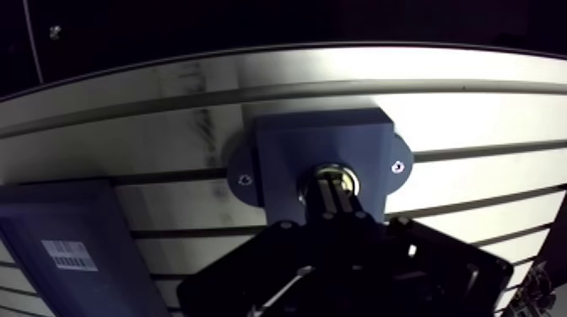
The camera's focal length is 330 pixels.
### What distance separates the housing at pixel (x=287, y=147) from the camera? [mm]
Roughly 171 millimetres from the viewpoint.

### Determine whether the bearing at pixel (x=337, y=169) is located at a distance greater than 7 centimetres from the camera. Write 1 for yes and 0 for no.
1

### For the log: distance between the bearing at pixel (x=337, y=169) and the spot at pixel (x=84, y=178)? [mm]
They're about 176 millimetres apart.

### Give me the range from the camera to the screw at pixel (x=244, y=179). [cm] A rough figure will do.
It's about 20 centimetres away.

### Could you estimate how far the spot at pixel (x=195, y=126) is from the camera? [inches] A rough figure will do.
The spot at pixel (x=195, y=126) sits about 8 inches away.

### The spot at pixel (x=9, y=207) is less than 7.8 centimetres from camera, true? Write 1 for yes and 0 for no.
0

